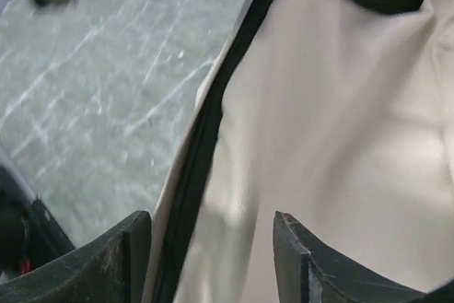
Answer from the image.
The distance from the fingertips to the cream fabric at x=364, y=138 is ninety-seven millimetres.
